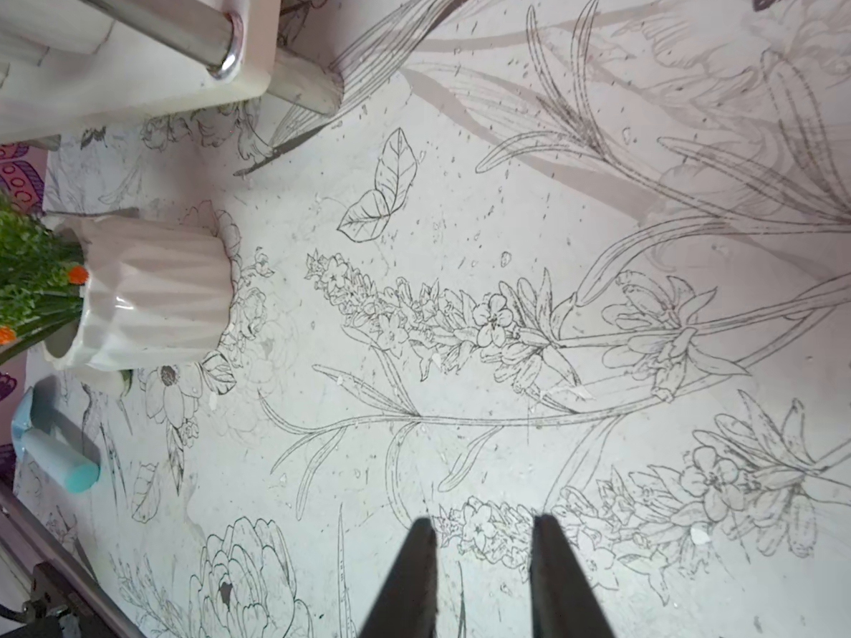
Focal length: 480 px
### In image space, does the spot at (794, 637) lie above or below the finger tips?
below

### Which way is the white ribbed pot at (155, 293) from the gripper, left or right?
left

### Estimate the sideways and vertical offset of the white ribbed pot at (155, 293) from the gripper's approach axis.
left: 197 mm and down: 53 mm

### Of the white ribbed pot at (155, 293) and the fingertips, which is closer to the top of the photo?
the white ribbed pot at (155, 293)

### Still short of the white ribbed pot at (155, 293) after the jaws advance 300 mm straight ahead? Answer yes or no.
no

